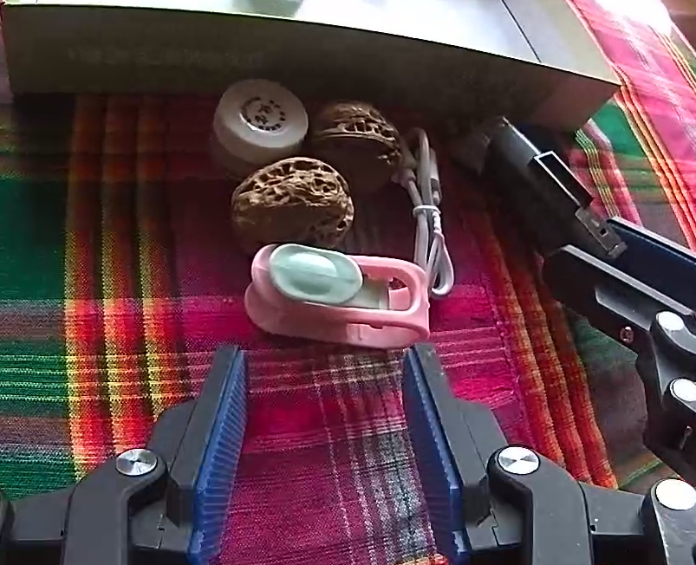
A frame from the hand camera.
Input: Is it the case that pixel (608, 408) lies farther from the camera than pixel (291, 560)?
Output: Yes
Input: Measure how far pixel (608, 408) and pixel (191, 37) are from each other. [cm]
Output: About 18.1 centimetres
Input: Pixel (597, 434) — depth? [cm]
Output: About 16.3 centimetres
